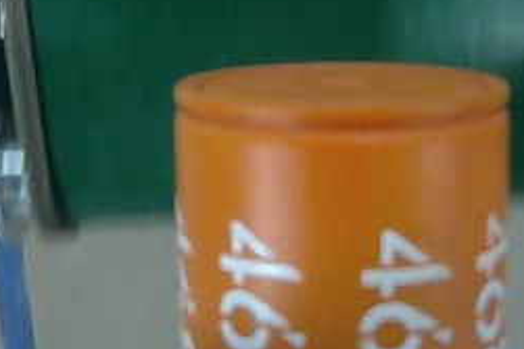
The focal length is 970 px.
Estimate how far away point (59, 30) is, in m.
0.199
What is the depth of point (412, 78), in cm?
13.3
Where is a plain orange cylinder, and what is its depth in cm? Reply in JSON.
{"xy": [345, 184], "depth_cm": 11.3}
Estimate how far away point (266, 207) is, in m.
0.116
